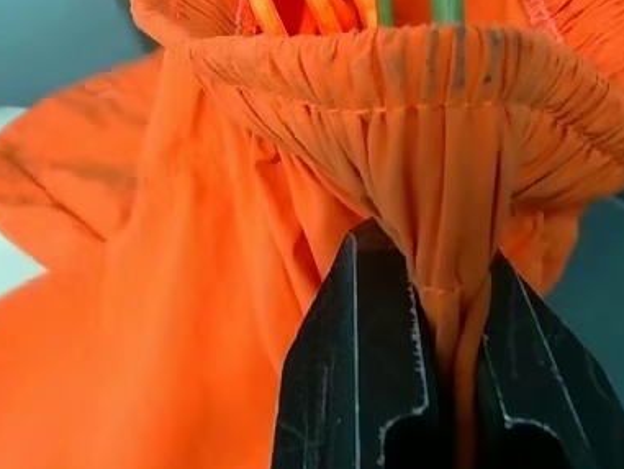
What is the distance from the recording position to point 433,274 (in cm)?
6.7

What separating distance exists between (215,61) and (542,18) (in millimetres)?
77

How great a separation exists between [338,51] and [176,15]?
6.1cm

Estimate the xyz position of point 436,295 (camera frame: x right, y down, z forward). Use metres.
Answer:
(0.013, 0.006, 0.067)

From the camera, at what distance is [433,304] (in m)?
0.068

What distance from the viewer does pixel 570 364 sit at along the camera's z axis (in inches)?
2.50

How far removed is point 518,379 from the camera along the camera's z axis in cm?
6.2

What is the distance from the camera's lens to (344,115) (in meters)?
0.065

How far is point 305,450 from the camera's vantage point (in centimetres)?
6.2

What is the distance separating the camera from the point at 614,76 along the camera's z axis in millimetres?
109

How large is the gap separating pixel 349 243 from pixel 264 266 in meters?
0.046

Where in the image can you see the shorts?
(177, 353)

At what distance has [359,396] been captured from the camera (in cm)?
6.1

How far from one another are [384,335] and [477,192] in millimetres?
17

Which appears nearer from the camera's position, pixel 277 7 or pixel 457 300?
pixel 457 300

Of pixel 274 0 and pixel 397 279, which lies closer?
pixel 397 279

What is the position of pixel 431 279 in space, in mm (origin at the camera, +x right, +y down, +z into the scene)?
(13, 5, 67)
